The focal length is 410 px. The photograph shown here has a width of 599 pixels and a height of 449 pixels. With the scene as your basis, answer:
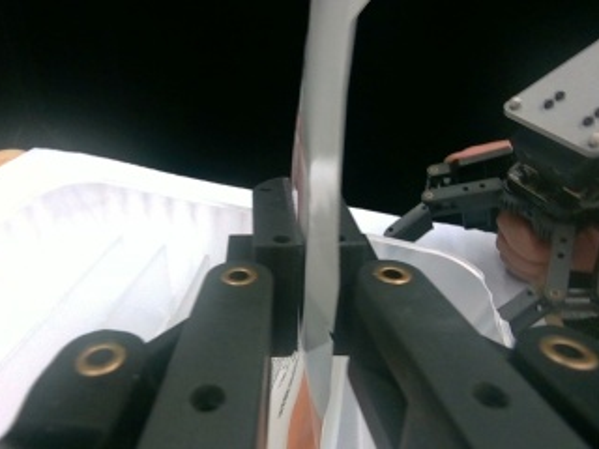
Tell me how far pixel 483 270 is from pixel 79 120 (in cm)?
118.3

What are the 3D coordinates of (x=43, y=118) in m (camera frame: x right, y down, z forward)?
(-0.795, -0.329, 1.196)

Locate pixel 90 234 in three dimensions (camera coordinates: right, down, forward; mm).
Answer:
(-127, 6, 236)

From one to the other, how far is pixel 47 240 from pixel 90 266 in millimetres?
27

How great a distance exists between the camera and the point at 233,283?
74 mm

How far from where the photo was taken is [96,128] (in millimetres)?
1134

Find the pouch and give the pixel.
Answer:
[322, 178]

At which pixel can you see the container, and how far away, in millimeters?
(57, 262), 222 millimeters

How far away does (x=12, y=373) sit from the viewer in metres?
0.168

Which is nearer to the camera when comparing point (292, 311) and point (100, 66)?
point (292, 311)

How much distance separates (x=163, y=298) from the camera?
25.0cm

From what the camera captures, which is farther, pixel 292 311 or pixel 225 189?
pixel 225 189

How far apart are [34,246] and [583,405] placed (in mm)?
236

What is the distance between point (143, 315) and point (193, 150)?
33.05 inches

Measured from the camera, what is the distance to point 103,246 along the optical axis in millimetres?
241

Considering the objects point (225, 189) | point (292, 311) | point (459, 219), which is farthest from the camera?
point (225, 189)

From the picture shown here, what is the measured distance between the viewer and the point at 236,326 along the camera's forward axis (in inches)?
2.47

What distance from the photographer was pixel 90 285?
0.715ft

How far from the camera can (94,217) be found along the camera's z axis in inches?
9.25
